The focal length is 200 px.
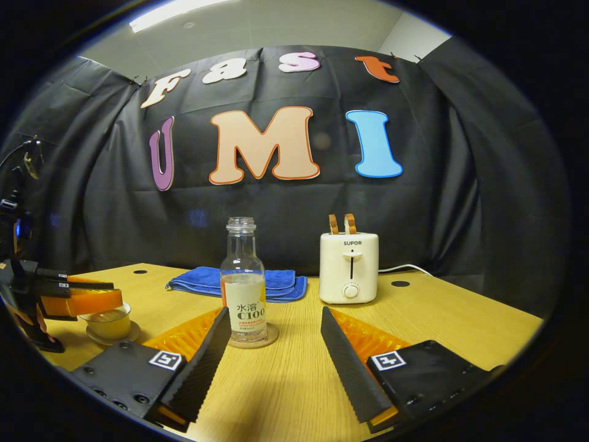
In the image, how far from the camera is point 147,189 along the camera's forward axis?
65.3 cm

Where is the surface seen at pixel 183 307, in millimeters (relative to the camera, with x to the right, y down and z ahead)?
(-226, 202, 321)

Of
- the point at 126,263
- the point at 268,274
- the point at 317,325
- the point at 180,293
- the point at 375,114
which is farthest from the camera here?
the point at 126,263

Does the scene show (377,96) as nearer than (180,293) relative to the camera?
No

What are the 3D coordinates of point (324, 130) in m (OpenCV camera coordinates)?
(0.109, -0.351, 0.602)

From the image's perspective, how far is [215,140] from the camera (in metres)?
0.63

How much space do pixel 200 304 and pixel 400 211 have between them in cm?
63.7

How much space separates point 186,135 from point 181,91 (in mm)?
386

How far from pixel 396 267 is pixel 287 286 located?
1.255 feet

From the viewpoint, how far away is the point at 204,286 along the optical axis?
42.5 centimetres

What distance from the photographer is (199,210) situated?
2.093 ft

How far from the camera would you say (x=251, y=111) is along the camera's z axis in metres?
0.62

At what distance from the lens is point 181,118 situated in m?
0.64

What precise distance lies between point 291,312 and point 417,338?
0.24m

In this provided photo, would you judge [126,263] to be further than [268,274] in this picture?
Yes

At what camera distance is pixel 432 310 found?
27.1cm

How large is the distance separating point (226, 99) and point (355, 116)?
0.52 m

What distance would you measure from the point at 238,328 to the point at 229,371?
71mm

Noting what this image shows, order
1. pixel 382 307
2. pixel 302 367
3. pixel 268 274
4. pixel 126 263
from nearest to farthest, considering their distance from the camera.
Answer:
pixel 302 367 < pixel 382 307 < pixel 268 274 < pixel 126 263

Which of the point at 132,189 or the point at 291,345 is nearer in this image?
the point at 291,345

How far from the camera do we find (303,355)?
19.6cm

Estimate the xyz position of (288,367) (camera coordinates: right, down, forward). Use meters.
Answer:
(-0.003, 0.194, 0.169)

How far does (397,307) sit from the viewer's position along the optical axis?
32.2 centimetres
